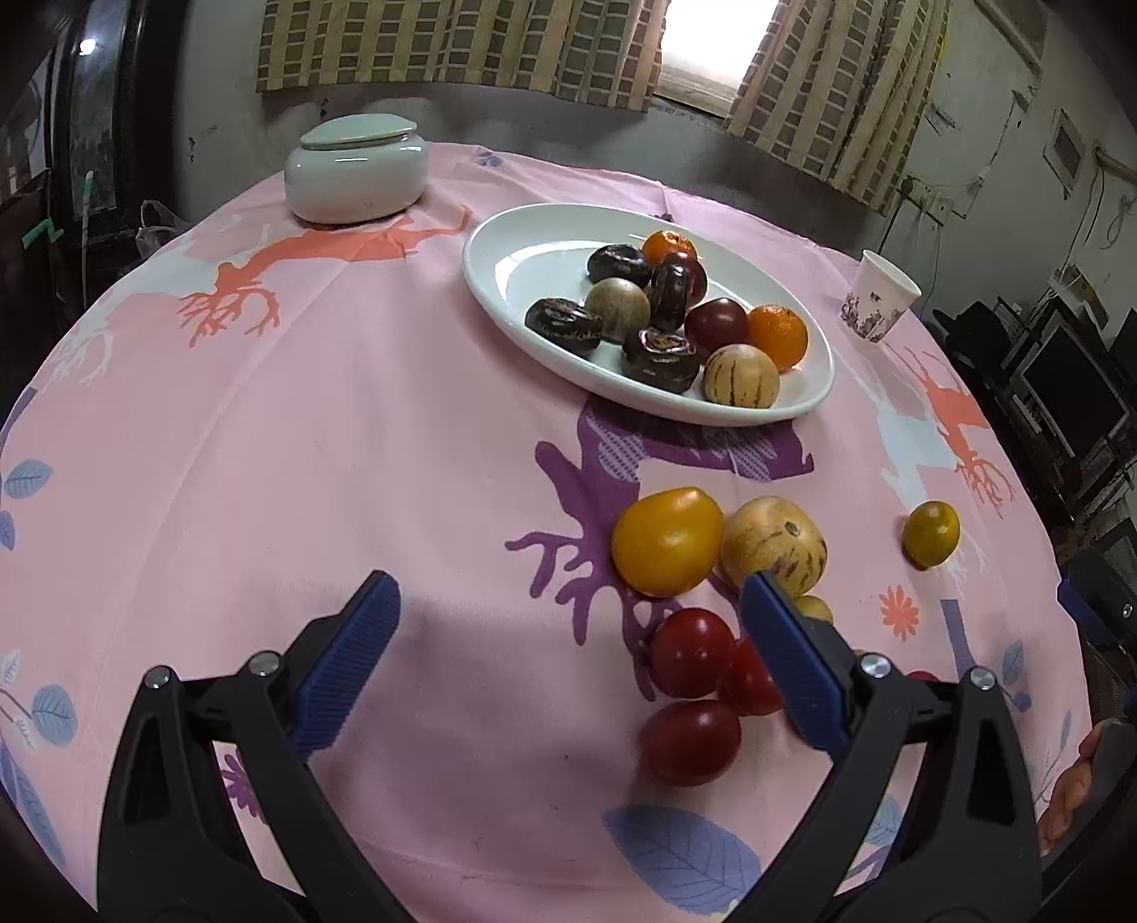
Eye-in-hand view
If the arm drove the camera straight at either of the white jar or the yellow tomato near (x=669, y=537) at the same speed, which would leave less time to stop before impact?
The yellow tomato.
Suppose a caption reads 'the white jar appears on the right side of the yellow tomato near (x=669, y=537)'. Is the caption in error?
Yes.
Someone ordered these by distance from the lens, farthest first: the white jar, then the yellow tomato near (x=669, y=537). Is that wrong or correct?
Correct.
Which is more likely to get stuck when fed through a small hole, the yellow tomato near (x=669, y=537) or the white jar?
The white jar.
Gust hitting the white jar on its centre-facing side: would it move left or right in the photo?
Left.
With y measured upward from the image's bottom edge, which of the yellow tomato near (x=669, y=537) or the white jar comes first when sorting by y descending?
The white jar.
